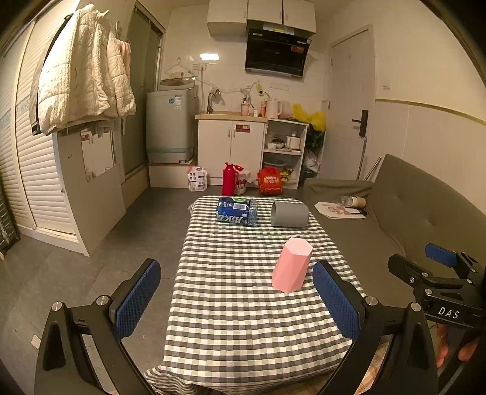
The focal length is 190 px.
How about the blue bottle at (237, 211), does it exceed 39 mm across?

Yes.

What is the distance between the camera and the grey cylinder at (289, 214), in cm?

The depth is 49.8 cm.

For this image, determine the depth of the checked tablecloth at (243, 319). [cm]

27.4 cm or so.

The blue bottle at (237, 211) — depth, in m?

0.500 m or so.

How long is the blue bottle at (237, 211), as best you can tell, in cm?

Probably 11.1 cm.

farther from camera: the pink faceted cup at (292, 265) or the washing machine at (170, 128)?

The washing machine, I'd say.

